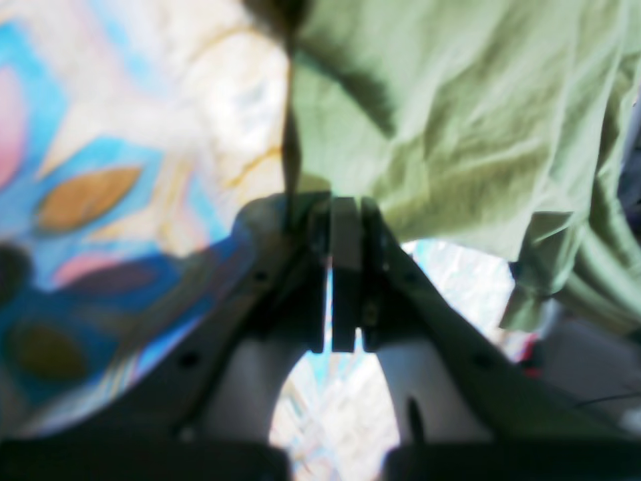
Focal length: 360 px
Q1. Which is nearer to the camera, would you say: point (x=544, y=282) or point (x=154, y=129)?
[a] point (x=154, y=129)
[b] point (x=544, y=282)
A1. a

Q2. What's the camera depth reading for point (x=0, y=335)?
[a] 0.129 meters
[b] 0.044 meters
[c] 0.076 meters
A2. c

Q3. Pick the nearer of point (x=7, y=91) and point (x=97, y=316).
[a] point (x=7, y=91)
[b] point (x=97, y=316)
A3. a

Q4. I want to know how far point (x=313, y=41) is from point (x=154, y=129).
[a] 0.046 meters
[b] 0.071 meters
A4. a

Q5. camera to point (x=420, y=290) distance pls
[a] 0.047 meters
[b] 0.139 meters
[c] 0.080 meters
[d] 0.240 meters
A5. c

Q6. How far off is point (x=313, y=41) from whoever took this picture?
[a] 0.094 meters
[b] 0.059 meters
[c] 0.152 meters
A6. a

